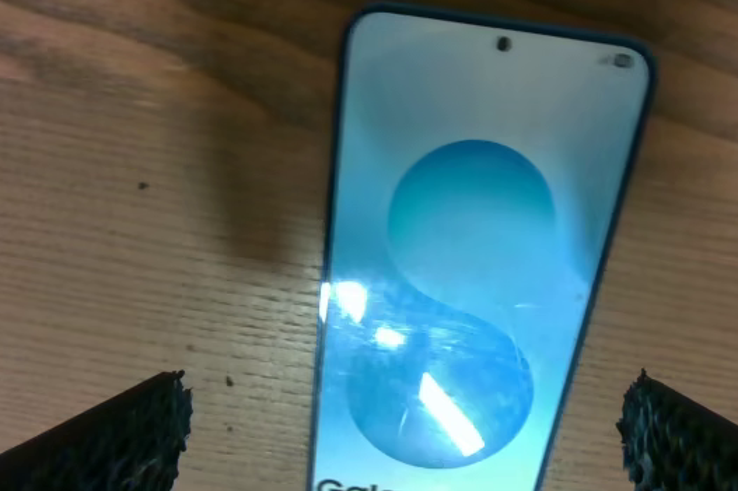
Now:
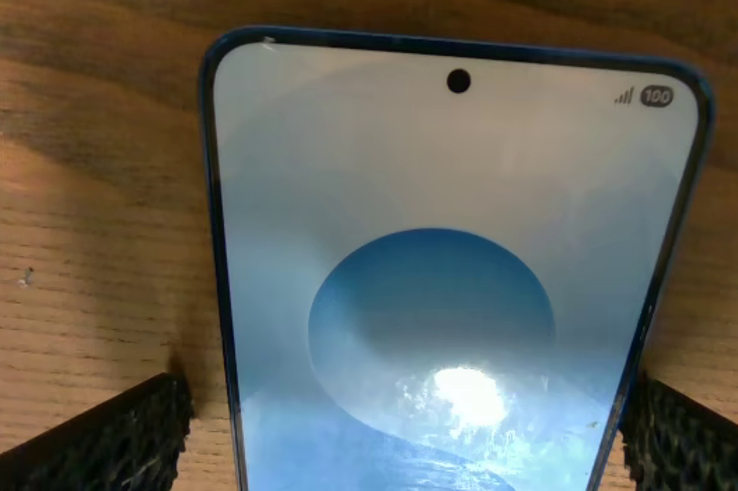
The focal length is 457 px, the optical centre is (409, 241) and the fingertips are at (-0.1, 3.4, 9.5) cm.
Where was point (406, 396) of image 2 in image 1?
[446, 268]
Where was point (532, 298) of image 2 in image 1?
[539, 192]
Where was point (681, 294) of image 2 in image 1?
[641, 208]
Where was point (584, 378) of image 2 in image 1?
[573, 259]
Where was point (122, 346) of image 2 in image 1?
[243, 229]
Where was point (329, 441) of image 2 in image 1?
[387, 304]
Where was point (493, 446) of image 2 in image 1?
[508, 315]
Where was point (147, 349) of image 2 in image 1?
[261, 232]
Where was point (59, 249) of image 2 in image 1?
[217, 153]
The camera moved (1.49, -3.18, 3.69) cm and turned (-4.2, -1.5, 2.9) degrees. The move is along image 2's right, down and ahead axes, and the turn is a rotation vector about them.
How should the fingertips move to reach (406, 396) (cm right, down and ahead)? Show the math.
Match in image 1: (446, 268)
Lens distortion: small
Corrected for the turn = (446, 268) rotated by (4.2, 1.5, -2.9) degrees = (458, 232)
Parallax in y = 232 - 396 = -164 px
Pixels from centre = 232 - 241 = -9 px
Depth = (focal length * move down - pixels from centre * move ahead) / parallax = (457 * (-3.18) - (-9) * 3.69) / (-164) = (-1453.26 - (-33.21)) / (-164) = -1420.05 / (-164) = 8.7 cm
Right of the camera = (x - centre x) * depth / focal length = (406 - 409) * 8.7 / 457 = -0.1 cm
Down from the camera = (y - centre y) * depth / focal length = (396 - 241) * 8.7 / 457 = 3.0 cm
From the fingertips = (right, down, depth) - fingertips = (-0.1, 3.0, 8.7) - (-0.1, 3.4, 9.5) = (0.0, -0.4, -0.8) cm
Would closing now pinch that exact spot? yes
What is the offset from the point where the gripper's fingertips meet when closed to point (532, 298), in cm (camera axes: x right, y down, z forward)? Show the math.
Match in image 1: (539, 192)
Lens distortion: small
Corrected for the turn = (539, 192) rotated by (4.2, 1.5, -2.9) degrees = (550, 150)
Parallax in y = 150 - 298 = -148 px
Pixels from centre = 150 - 241 = -91 px
Depth = (focal length * move down - pixels from centre * move ahead) / parallax = (457 * (-3.18) - (-91) * 3.69) / (-148) = (-1453.26 - (-335.79)) / (-148) = -1117.47 / (-148) = 7.6 cm
Right of the camera = (x - centre x) * depth / focal length = (532 - 409) * 7.6 / 457 = 2.0 cm
Down from the camera = (y - centre y) * depth / focal length = (298 - 241) * 7.6 / 457 = 0.9 cm
From the fingertips = (right, down, depth) - fingertips = (2.0, 0.9, 7.6) - (-0.1, 3.4, 9.5) = (2.1, -2.5, -1.9) cm
Would closing now pinch that exact spot? no
